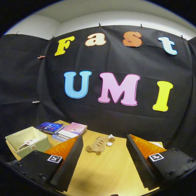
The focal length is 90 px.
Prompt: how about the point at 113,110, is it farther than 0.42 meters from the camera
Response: Yes

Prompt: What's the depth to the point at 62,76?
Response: 96.4 centimeters

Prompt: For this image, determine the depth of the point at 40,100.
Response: 109.1 centimeters

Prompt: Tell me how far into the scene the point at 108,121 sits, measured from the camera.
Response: 83.6 centimeters

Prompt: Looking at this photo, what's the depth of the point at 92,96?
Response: 85.8 centimeters

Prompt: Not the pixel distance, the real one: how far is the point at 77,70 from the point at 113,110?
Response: 58.9 centimeters

